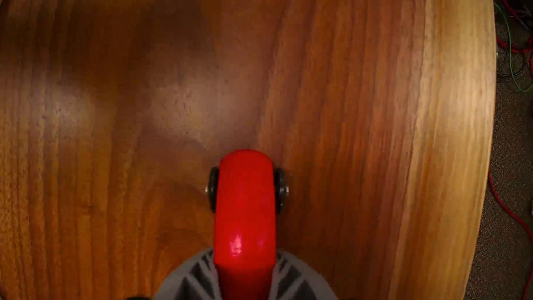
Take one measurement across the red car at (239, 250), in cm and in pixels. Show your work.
True span ≈ 2.2 cm
Edge pixels: (213, 253), (276, 247)
Apparent span = √((276 - 213)² + (253 - 247)²) = 63 px
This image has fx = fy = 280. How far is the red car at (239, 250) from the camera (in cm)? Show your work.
Distance from the camera = focal length × true span / apparent span = 280 × 2.2 / 63 = 9.8 cm
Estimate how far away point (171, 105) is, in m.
0.123
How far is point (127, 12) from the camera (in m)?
0.118
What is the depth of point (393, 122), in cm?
12.3
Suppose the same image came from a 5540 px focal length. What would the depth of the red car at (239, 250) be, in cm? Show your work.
Distance from the camera = focal length × true span / apparent span = 5540 × 2.2 / 63 = 193.5 cm
